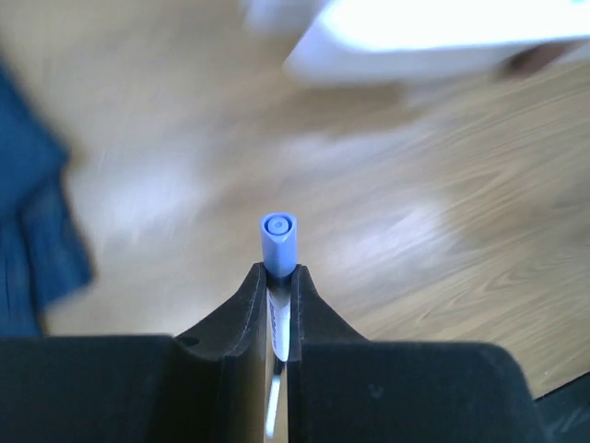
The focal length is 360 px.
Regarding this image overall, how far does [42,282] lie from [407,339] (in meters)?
0.389

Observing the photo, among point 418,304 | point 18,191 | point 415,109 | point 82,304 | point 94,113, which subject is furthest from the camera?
point 418,304

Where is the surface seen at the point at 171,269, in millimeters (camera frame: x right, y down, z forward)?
(-126, 43, 358)

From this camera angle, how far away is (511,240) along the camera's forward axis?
0.442 m

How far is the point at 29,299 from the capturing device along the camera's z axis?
0.324 m

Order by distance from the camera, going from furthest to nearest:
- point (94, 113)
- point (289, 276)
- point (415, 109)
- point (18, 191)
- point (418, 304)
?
1. point (418, 304)
2. point (415, 109)
3. point (94, 113)
4. point (18, 191)
5. point (289, 276)

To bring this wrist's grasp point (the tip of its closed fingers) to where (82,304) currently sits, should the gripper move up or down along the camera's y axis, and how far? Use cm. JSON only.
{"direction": "down", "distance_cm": 5.7}

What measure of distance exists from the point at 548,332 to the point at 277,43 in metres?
0.498

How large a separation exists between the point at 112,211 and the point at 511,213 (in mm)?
445

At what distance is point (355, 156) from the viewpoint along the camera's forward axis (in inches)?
14.93

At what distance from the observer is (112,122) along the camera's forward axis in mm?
324

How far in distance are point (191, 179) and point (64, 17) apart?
6.64 inches

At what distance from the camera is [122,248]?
34.5 centimetres

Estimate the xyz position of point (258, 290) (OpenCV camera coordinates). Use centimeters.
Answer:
(-1.2, 2.0, 11.1)

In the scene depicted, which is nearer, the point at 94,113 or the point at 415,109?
the point at 94,113

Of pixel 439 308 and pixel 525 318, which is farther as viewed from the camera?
pixel 525 318

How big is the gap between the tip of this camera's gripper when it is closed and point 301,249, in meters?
0.235

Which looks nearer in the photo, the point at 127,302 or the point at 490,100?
the point at 127,302

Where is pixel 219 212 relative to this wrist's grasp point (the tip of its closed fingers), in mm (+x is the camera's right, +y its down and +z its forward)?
(-71, -32, 210)

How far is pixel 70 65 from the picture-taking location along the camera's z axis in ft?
1.014

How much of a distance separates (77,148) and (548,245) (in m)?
0.543

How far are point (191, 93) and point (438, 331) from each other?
38.7 cm

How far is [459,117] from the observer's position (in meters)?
0.398

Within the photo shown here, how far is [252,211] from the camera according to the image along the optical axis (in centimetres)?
36.6

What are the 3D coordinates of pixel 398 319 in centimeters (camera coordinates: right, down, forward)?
(12.0, 11.1, 42.6)

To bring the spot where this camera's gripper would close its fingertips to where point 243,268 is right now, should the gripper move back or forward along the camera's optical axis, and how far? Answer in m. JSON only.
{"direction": "forward", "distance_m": 0.225}

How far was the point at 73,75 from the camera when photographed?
12.23 inches
